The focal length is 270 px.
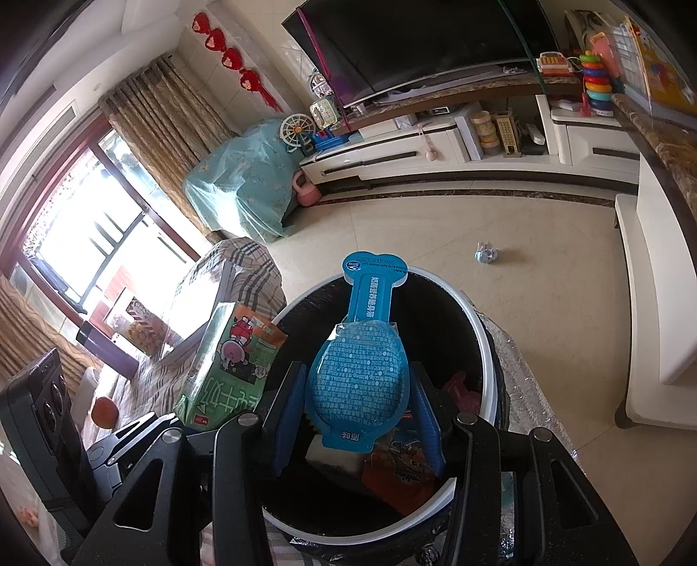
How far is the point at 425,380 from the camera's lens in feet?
0.320

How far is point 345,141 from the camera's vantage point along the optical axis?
137.0 centimetres

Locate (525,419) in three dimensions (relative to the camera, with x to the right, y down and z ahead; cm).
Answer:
(25.8, 18.1, 31.5)

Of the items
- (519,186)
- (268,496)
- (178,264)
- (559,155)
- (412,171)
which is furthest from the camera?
(178,264)

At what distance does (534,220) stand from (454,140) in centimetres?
48.0

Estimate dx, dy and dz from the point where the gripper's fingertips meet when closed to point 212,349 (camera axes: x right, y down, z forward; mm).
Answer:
(-86, -6, 13)

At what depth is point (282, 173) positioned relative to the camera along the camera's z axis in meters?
1.648

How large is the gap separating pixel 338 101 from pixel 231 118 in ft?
5.383

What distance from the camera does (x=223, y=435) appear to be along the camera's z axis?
0.064m

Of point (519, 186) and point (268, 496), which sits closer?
point (268, 496)

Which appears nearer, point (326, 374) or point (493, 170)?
point (326, 374)

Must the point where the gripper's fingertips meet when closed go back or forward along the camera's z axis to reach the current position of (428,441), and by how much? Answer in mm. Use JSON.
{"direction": "back", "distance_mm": 51}

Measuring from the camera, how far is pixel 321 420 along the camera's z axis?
10.0 cm

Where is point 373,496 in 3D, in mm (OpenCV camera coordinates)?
(15, 148, 160)

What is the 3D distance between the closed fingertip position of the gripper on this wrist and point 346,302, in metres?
0.111

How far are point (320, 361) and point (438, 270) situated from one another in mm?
825

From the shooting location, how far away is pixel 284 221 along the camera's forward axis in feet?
6.319

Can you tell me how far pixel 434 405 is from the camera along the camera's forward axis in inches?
3.26

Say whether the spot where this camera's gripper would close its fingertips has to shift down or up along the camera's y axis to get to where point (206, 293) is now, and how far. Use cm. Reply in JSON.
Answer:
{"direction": "up", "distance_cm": 4.5}

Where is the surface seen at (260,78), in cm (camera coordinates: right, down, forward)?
(-68.8, -161.7, 137.9)

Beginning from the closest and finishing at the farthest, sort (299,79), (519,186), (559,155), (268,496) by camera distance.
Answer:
(268,496), (559,155), (519,186), (299,79)

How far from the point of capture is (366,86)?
1083 millimetres

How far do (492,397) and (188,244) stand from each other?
2862mm

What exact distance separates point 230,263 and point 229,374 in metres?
0.370

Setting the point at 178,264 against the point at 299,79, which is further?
the point at 178,264

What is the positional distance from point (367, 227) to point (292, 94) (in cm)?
129.1

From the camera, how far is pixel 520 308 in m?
0.618
